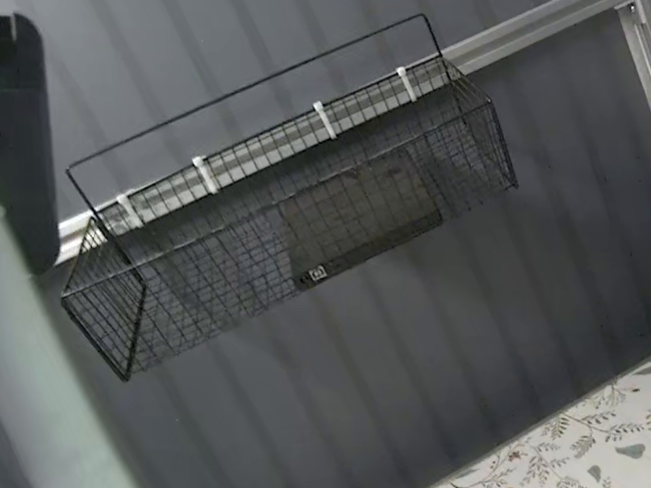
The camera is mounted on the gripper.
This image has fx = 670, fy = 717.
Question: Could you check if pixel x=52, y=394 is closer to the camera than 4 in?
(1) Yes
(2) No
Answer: (1) Yes

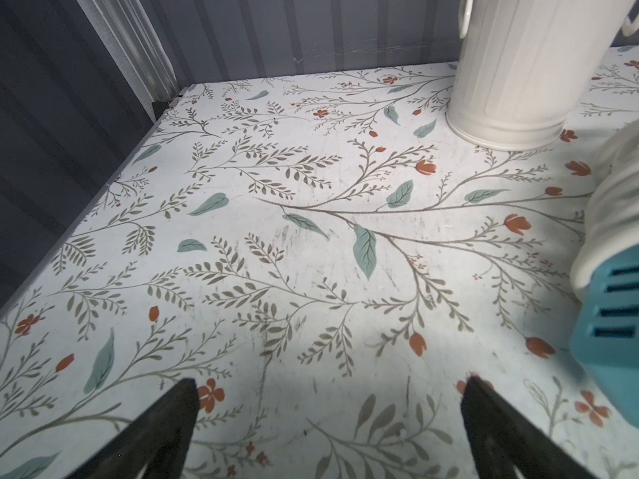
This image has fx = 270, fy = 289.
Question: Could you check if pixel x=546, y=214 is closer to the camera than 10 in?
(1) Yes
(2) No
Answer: (1) Yes

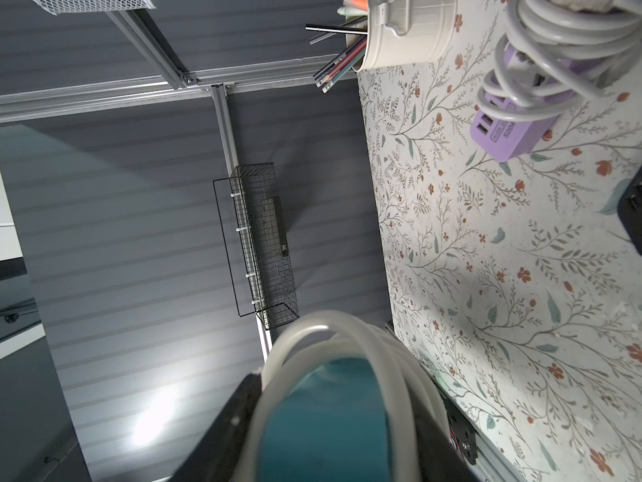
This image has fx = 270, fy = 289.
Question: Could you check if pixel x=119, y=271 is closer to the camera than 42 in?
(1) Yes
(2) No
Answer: (1) Yes

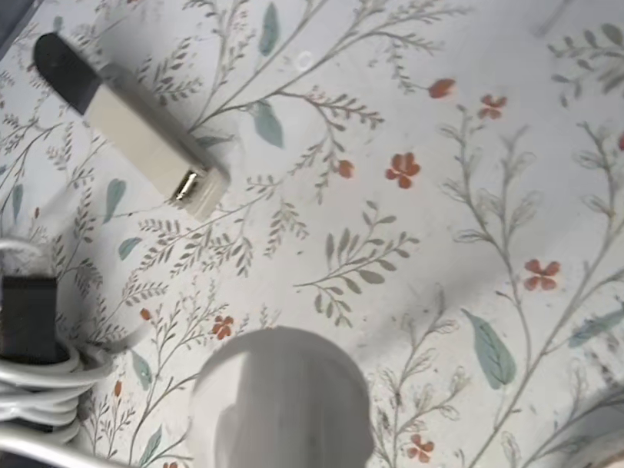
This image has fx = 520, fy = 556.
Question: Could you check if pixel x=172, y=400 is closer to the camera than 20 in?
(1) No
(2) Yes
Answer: (2) Yes

